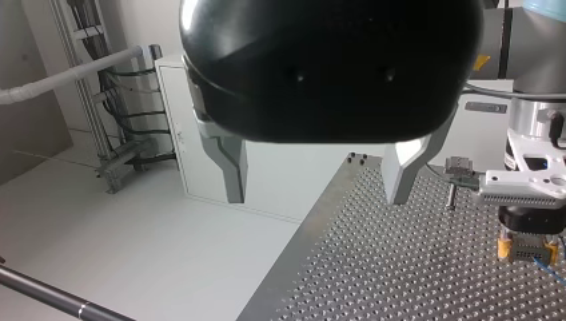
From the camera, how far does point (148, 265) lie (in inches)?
66.95

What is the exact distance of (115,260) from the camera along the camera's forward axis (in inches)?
68.43

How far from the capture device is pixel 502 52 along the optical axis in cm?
43.5

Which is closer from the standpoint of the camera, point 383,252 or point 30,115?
point 383,252

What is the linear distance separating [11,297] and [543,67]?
1924mm

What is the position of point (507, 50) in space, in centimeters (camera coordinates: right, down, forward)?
(23.4, -13.0, 43.2)

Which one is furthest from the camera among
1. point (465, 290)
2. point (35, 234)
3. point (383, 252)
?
point (35, 234)

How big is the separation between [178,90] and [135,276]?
0.817 meters

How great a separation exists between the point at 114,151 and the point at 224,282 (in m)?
1.036

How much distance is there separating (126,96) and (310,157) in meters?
1.193

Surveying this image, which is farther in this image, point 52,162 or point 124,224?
point 52,162

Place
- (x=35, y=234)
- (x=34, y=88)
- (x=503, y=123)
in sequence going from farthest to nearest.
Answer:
(x=35, y=234) → (x=34, y=88) → (x=503, y=123)

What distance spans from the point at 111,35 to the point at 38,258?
1146 millimetres

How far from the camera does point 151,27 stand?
1.982 m

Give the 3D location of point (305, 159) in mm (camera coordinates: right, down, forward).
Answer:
(74, -57, 1720)

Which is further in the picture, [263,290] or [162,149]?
[162,149]

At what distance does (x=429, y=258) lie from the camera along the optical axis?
680 mm

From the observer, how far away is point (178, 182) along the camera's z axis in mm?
2257

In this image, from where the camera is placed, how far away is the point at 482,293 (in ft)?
2.008

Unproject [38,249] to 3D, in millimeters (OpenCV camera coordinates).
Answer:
(-1116, 341, 1820)

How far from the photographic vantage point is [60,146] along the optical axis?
2.603 meters

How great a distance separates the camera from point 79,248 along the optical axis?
1820 millimetres

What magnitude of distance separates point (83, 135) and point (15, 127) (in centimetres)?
37.5
